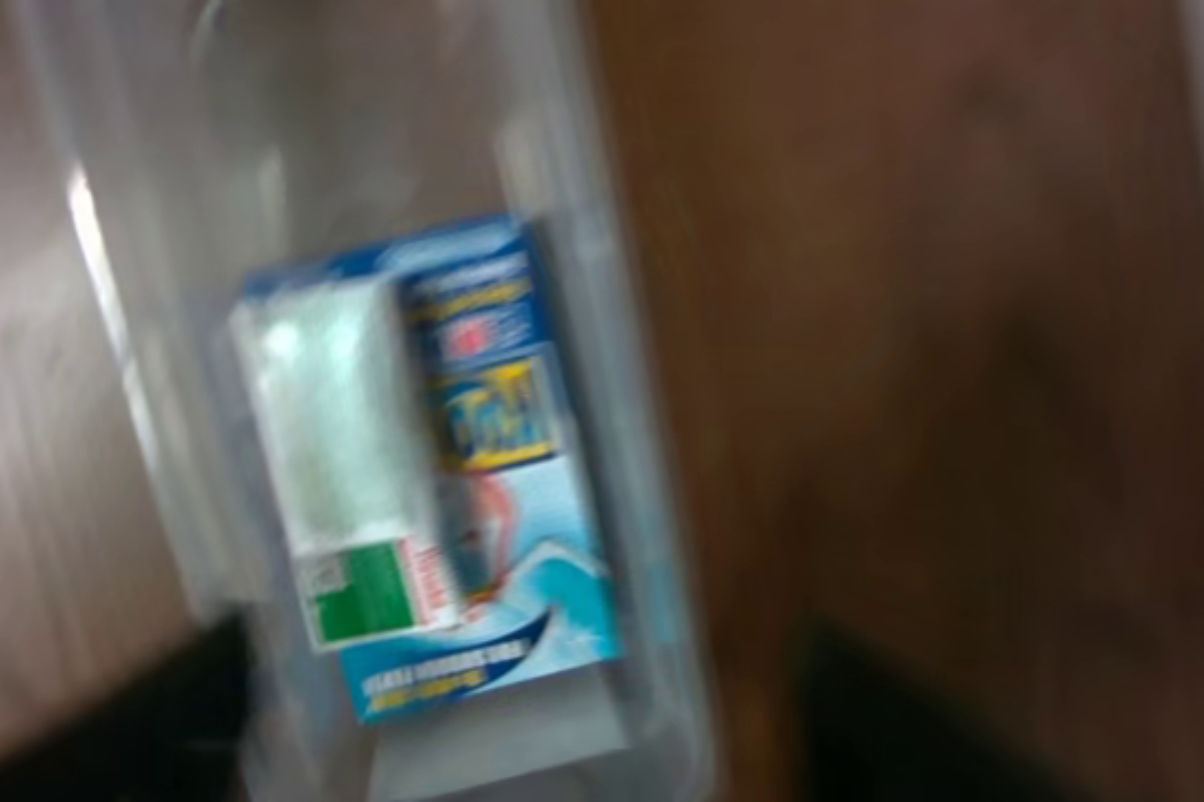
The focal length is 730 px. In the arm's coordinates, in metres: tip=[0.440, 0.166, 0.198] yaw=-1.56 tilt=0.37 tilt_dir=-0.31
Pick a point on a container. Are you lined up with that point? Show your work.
Container: at (286, 130)
Where the gripper would land: (469, 456)
Offset right in the picture ~ -0.070 m
Offset up in the picture ~ 0.125 m
Picture right, in the arm's axes = (cos(yaw), sin(yaw)) = (cos(-1.56), sin(-1.56)) = (0.011, -1.000)
Picture up, in the arm's axes = (-sin(yaw), cos(yaw)) = (1.000, 0.011)
Move = offset right * picture right + offset up * picture up = -0.070 * (0.011, -1.000) + 0.125 * (1.000, 0.011) = (0.124, 0.071) m
Goal = tip + move = (0.440, 0.166) + (0.124, 0.071) = (0.564, 0.237) m
Distance to move = sqrt(0.124**2 + 0.071**2) = 0.143 m
Lined up (within 0.02 m)? 0.143 >= 0.02, so no
